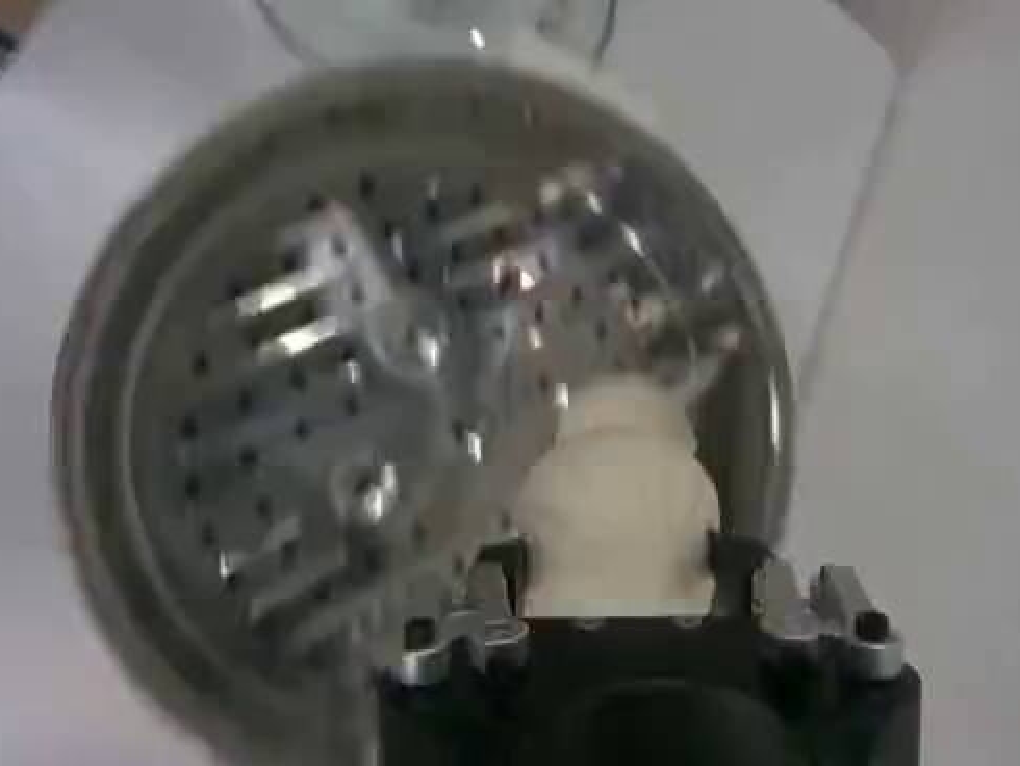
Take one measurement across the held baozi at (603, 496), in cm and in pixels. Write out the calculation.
Real size ≈ 6.0 cm
Endpoints: (519, 496), (717, 496)
Apparent size = 717 - 519 = 198 px
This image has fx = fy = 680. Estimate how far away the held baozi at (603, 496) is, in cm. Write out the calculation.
Depth = focal length * real size / apparent size = 680 * 6.0 / 198 = 20.6 cm
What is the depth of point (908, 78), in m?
0.667
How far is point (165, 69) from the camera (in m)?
0.432
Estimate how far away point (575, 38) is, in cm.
54.4
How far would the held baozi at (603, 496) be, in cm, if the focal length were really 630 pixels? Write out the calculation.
Depth = focal length * real size / apparent size = 630 * 6.0 / 198 = 19.1 cm
